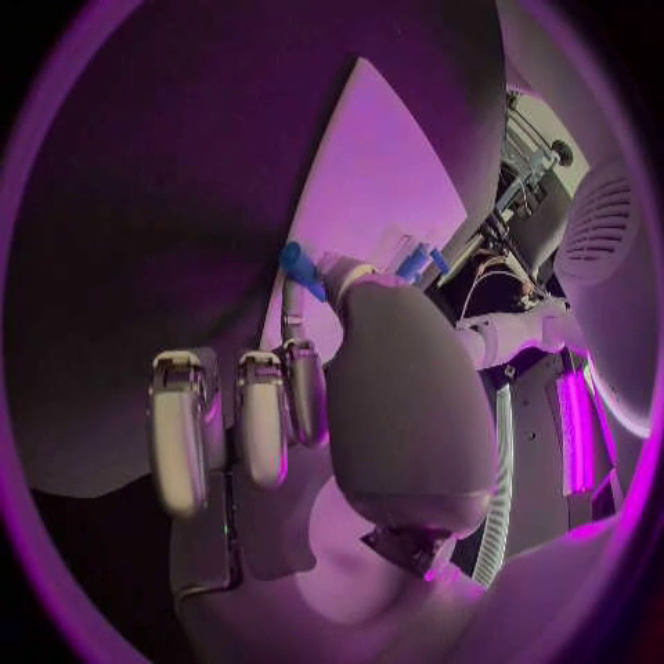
- the surface at <450, 190> or the surface at <186, 159> farther away: the surface at <450, 190>
- estimated 3D distance, the surface at <433, 204> to the surface at <329, 248>: 0.15 m
- the surface at <187, 321> / the surface at <350, 223> distance: 0.13 m
